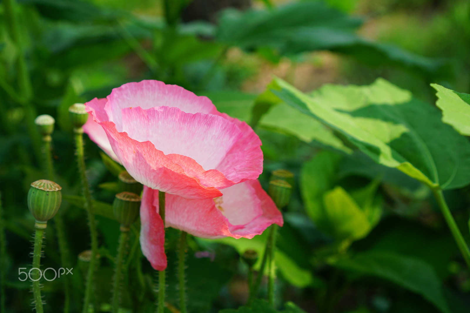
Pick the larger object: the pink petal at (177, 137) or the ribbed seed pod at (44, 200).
The pink petal.

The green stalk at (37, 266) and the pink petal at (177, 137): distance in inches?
2.7 inches.

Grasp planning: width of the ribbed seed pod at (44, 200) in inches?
0.4 inches.

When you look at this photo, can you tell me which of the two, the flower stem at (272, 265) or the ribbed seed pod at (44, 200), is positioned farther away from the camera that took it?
The flower stem.

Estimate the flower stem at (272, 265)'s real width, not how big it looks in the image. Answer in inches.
0.1 inches.

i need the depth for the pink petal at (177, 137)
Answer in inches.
7.2 inches.

